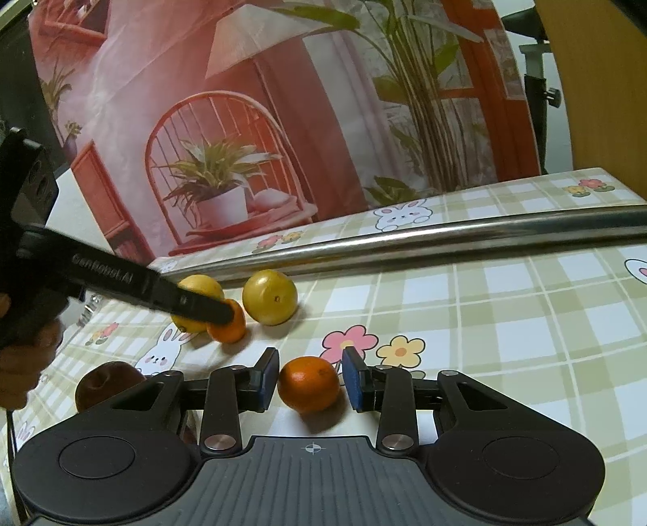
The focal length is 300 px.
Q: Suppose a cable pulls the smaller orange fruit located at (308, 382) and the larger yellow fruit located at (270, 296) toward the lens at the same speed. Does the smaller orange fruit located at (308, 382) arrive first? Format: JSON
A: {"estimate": "yes"}
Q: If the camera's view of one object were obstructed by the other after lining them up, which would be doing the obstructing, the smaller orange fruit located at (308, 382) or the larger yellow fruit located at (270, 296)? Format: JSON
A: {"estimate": "the smaller orange fruit"}
